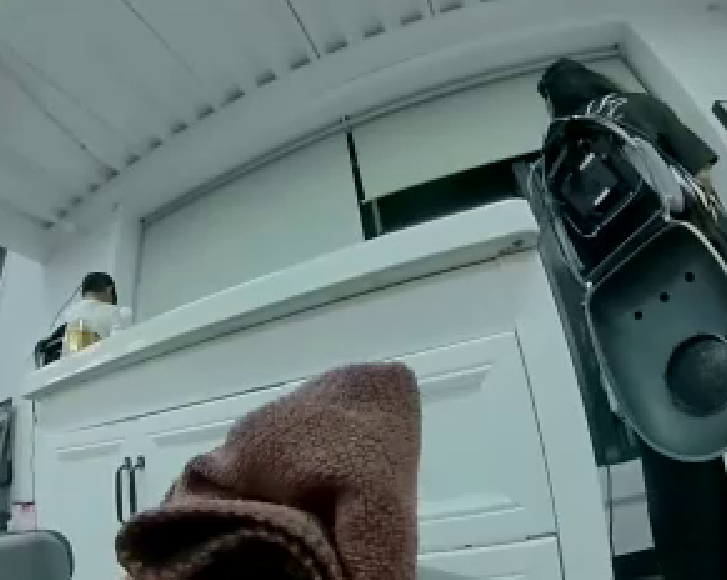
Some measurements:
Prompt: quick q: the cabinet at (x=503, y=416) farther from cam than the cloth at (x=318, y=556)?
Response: yes

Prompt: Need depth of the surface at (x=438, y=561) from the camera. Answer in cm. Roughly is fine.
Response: Roughly 32 centimeters from the viewpoint.

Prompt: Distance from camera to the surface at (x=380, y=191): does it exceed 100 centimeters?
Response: yes

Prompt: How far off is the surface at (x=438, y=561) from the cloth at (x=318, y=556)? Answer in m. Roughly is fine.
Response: Around 0.36 meters.

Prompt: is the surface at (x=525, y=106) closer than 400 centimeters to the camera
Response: yes

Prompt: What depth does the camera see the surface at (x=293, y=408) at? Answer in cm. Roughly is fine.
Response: The surface at (x=293, y=408) sits about 9 centimeters away.

